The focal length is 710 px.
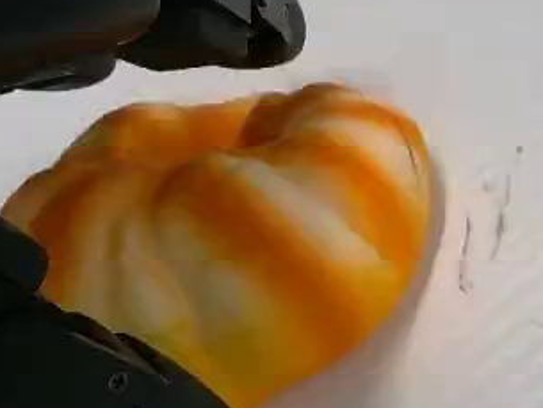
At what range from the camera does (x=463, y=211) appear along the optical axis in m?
0.17

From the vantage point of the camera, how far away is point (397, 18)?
0.22 metres

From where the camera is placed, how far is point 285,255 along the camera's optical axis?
0.14m

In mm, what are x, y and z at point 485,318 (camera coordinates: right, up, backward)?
(44, -24, -153)

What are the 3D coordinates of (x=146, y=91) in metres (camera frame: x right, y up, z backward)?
(-0.045, 0.041, -0.250)

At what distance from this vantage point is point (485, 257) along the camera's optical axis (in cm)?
16.1

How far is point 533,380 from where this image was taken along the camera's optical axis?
14.2 centimetres

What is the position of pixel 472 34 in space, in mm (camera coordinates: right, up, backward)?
(55, 47, -204)

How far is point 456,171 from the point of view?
0.18 meters

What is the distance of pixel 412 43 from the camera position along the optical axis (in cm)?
21.2

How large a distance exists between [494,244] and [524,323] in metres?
0.02

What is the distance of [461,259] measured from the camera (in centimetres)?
16.3

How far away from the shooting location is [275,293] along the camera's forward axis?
142mm
